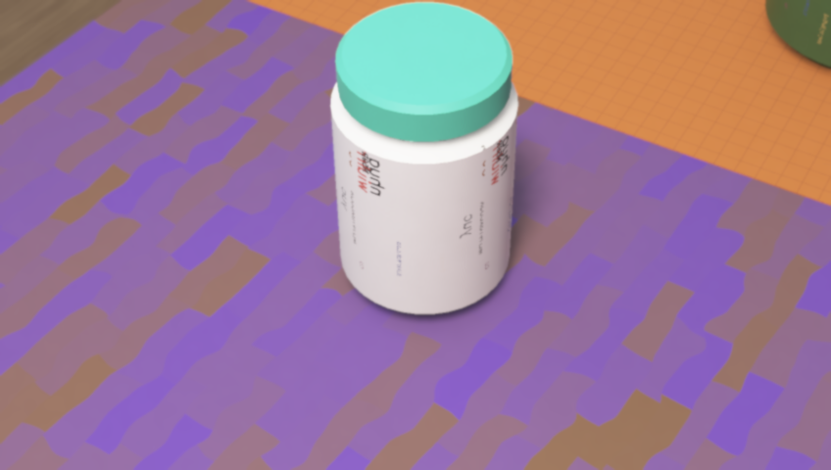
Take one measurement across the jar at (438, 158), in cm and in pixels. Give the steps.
Physical span ≈ 5.8 cm
Endpoints: (334, 158), (513, 158)
Span in pixels = 513 − 334 = 179 px
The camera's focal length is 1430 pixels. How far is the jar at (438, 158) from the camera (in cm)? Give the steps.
Distance from the camera = focal length × physical span ÷ span in pixels = 1430 × 5.8 ÷ 179 = 46.3 cm
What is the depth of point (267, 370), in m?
0.484
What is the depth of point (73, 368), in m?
0.485
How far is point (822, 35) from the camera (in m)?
0.578
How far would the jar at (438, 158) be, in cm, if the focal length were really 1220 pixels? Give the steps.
Distance from the camera = focal length × physical span ÷ span in pixels = 1220 × 5.8 ÷ 179 = 39.5 cm
